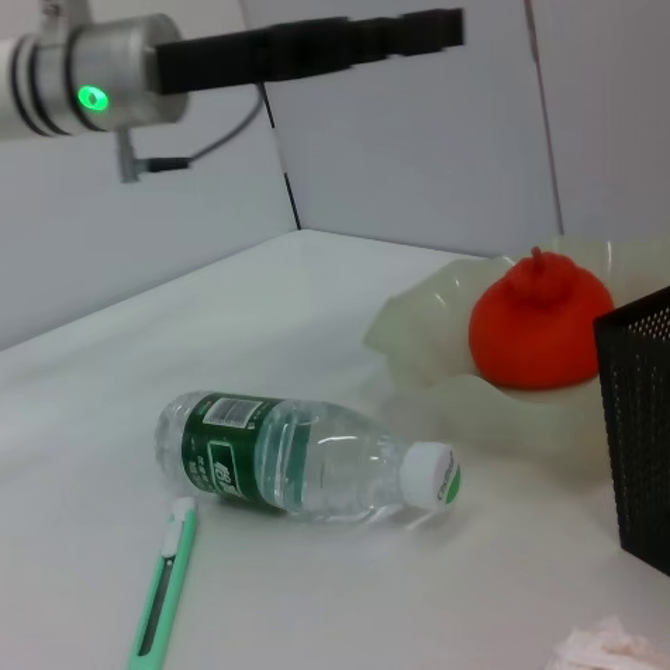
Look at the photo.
<question>quick one: does the pale translucent plate near x=441, y=401 move right or left to get to the bottle?</question>
<answer>left</answer>
<question>Is the bottle more than 10 centimetres in width?</question>
<answer>no</answer>
